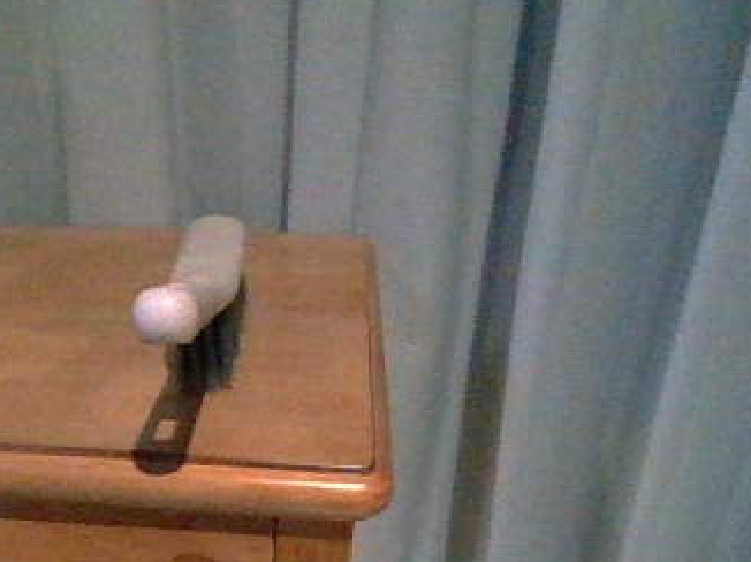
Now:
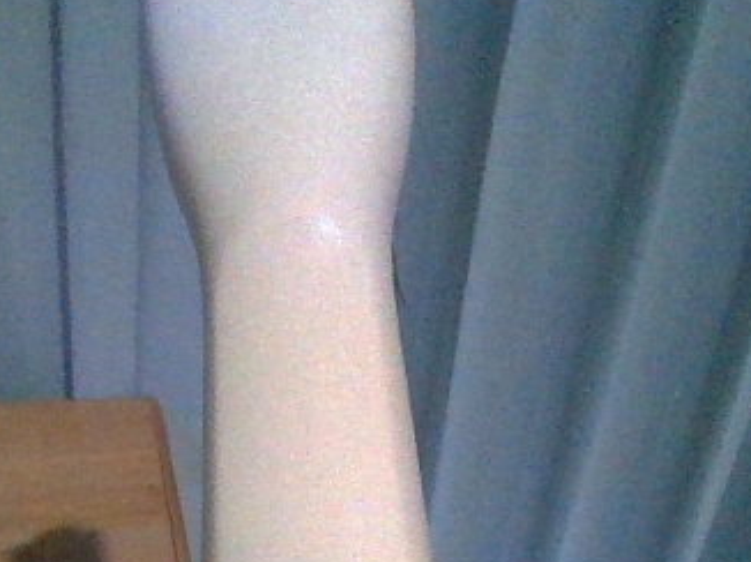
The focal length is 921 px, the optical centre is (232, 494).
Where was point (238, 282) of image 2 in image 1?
moved
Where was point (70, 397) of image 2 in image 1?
[284, 233]
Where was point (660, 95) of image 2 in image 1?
out of view
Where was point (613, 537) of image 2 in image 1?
out of view
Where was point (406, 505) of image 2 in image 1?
moved
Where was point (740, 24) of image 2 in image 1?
out of view
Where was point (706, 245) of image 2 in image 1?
out of view
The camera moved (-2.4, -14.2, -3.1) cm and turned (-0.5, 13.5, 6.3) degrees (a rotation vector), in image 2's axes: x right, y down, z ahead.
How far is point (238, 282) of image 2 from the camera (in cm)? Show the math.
Same point in image 1: it moved, so can't triangulate
Depth ≈ 10.0 cm
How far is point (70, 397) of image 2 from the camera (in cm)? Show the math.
Same point in image 1: (284, 233)
Lens distortion: small
Without the rotation = (284, 233) rotated by (0.5, -13.5, -6.3) degrees = (35, 227)
Parallax in y = 227 - 397 = -170 px
Pixels from centre = 227 - 494 = -267 px
Depth = (focal length × move down - pixels from centre × move ahead) / parallax = (921 × (-14.2) - (-267) × (-3.1)) / (-170) = (-13078.2 - 827.7) / (-170) = -13905.9 / (-170) = 81.8 cm
